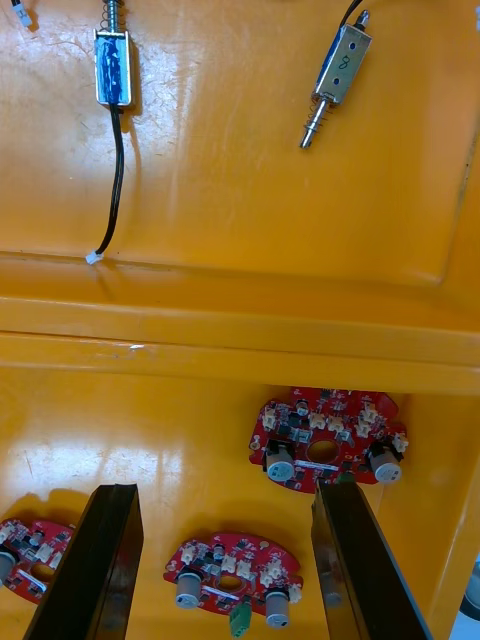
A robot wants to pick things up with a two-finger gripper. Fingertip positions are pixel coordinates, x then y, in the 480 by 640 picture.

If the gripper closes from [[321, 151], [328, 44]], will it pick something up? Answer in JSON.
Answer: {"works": false, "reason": "finger_hits_object"}

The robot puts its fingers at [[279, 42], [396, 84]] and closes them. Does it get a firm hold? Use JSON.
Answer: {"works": true}

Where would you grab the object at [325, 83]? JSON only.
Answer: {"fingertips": [[290, 79], [358, 112]]}

